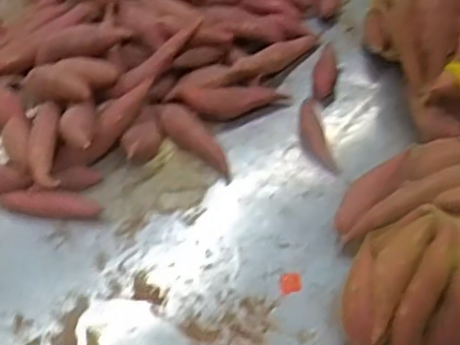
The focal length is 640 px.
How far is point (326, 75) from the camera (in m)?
0.863
